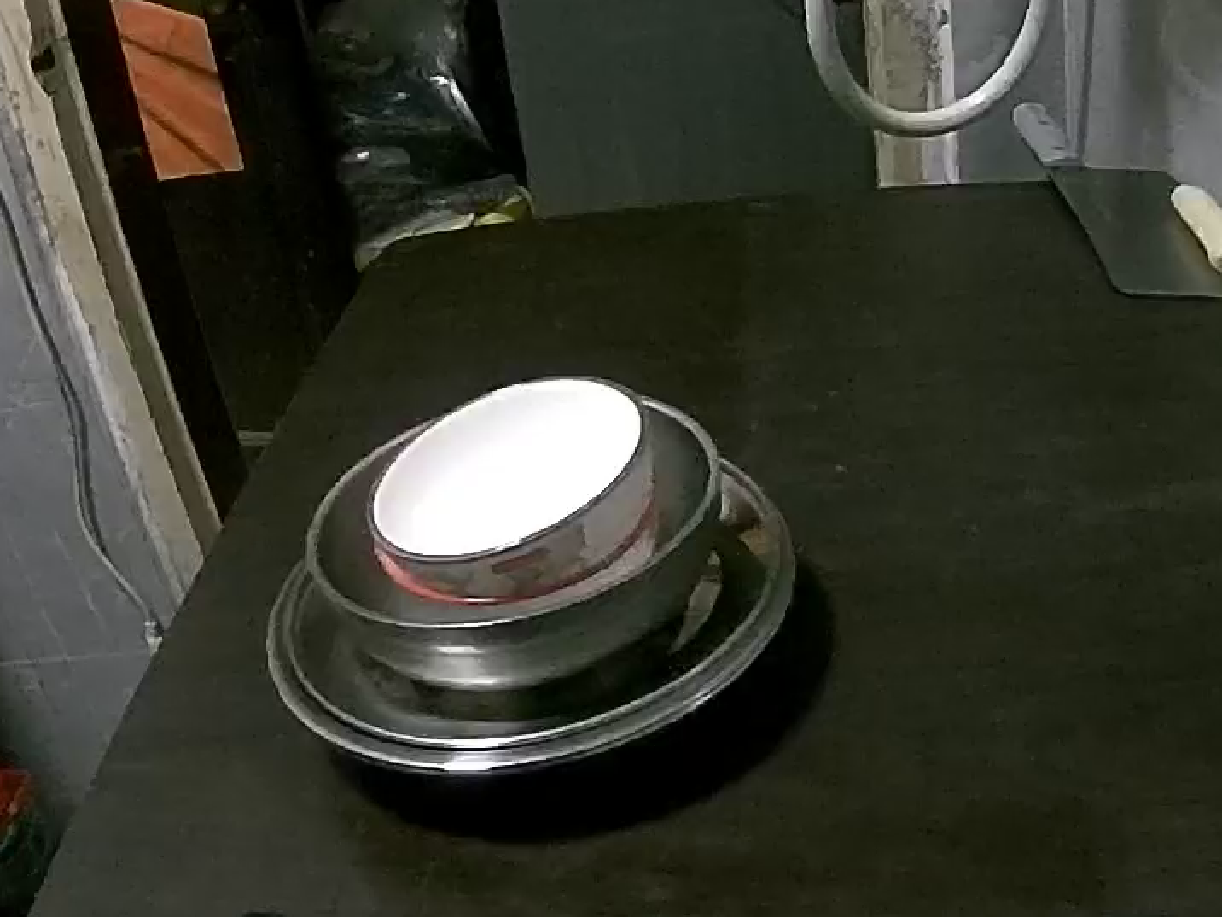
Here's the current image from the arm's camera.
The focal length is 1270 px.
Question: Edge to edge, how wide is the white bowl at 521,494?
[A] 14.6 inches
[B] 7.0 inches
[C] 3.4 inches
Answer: [C]

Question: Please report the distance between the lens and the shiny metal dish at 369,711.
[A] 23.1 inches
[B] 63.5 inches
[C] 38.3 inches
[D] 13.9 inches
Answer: [D]

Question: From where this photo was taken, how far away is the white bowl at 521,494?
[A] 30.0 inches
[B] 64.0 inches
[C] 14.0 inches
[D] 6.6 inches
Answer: [C]

